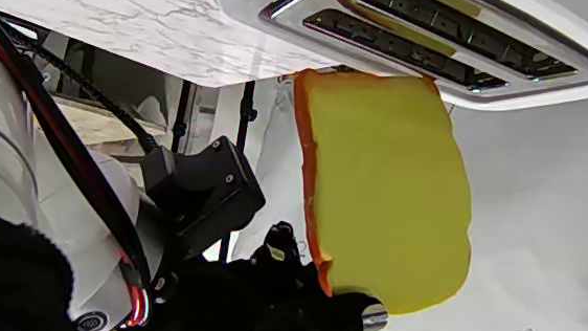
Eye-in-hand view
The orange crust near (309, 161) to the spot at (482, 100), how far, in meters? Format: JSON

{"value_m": 0.140}

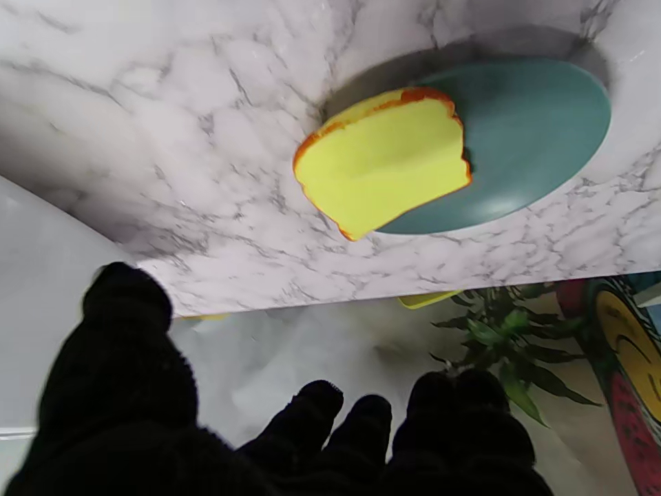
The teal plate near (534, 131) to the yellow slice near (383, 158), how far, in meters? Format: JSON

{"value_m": 0.104}

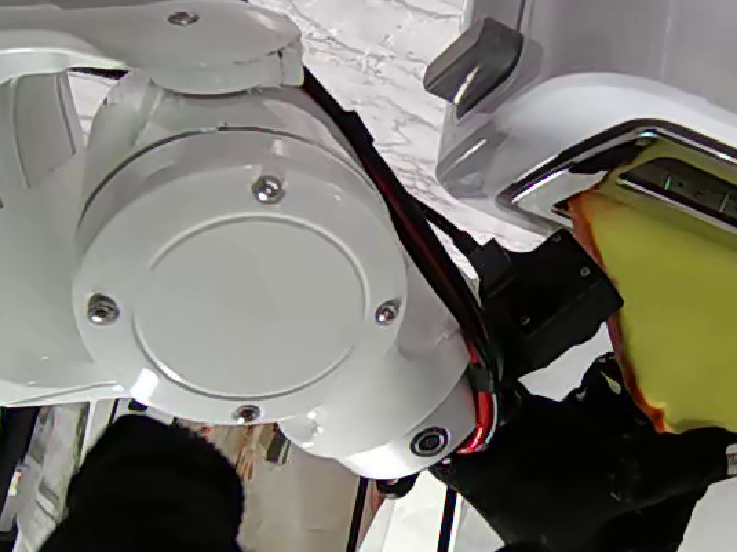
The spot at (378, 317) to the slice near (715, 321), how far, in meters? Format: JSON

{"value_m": 0.176}

